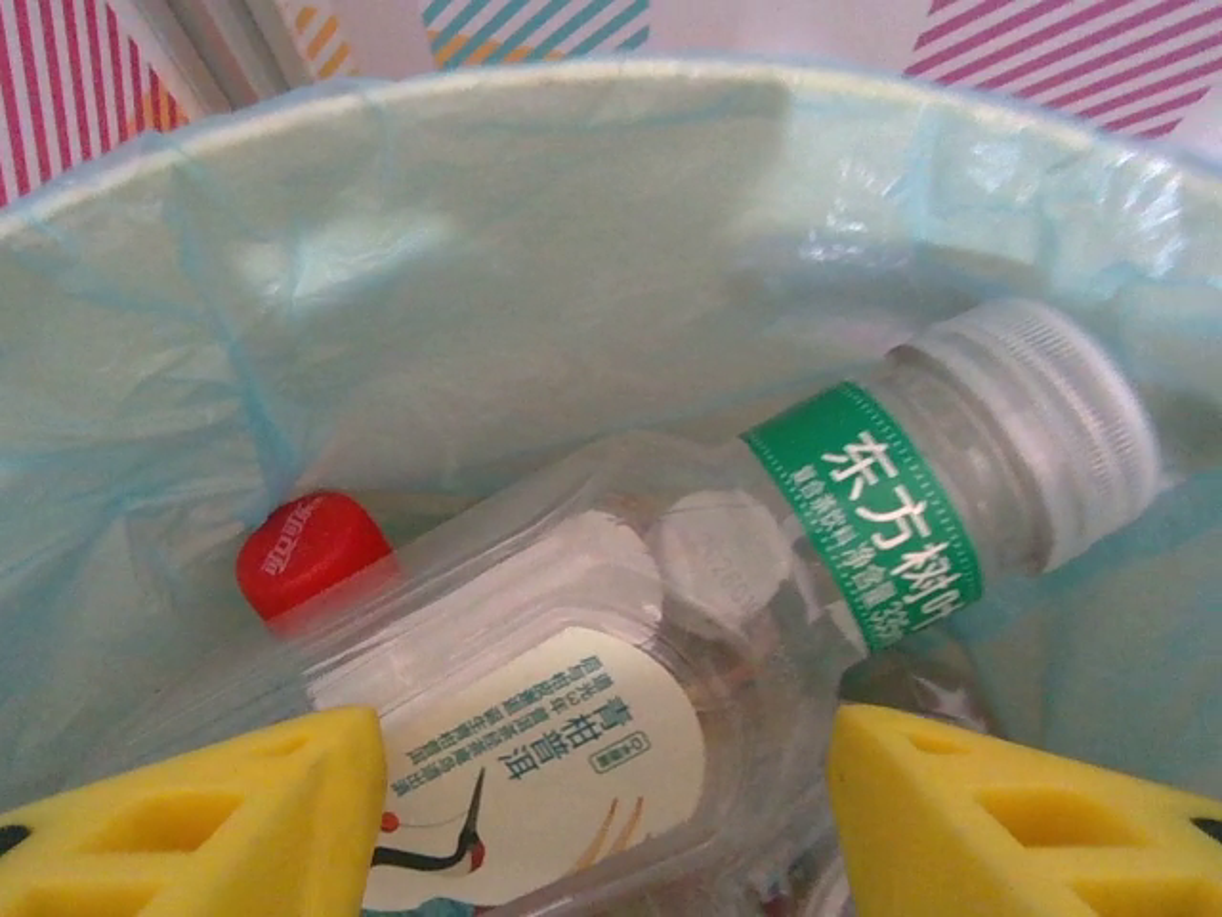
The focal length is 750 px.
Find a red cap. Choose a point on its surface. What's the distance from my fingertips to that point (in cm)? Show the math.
Where the fingertips would meet: pixel (606, 744), depth ≈ 9.3 cm
Red cap: pixel (319, 539), depth ≈ 15.1 cm
Ahead = object depth - fingertip depth = 15.1 - 9.3 = 5.8 cm
Right of the fingertips ≈ -5.7 cm
Down from the fingertips ≈ -1.9 cm
Straight-line distance = sqrt(ahead^2 + right^2 + down^2) = sqrt(5.8^2 + (-5.7)^2 + (-1.9)^2) = 8.4 cm
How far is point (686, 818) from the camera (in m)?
0.102
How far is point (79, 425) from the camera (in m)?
0.110
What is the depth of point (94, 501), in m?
0.121
